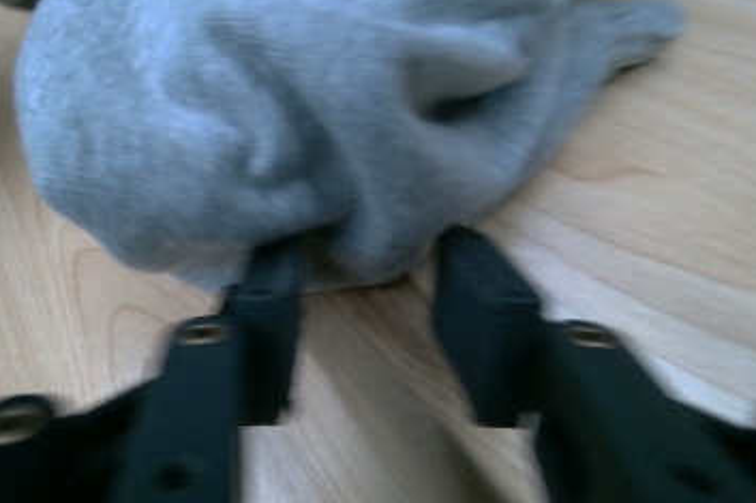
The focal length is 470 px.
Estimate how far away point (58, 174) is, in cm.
8.5
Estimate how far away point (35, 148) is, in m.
0.086
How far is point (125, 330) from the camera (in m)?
0.131
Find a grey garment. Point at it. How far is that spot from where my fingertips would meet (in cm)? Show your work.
Where the fingertips would meet: at (367, 273), depth ≈ 11.2 cm
Grey garment: at (245, 116), depth ≈ 8.2 cm
Forward = object depth - fingertip depth = 8.2 - 11.2 = -3.0 cm
Right of the fingertips ≈ -2.4 cm
Down from the fingertips ≈ -2.9 cm
Total distance = sqrt(forward^2 + right^2 + down^2) = sqrt((-3.0)^2 + (-2.4)^2 + (-2.9)^2) = 4.8 cm
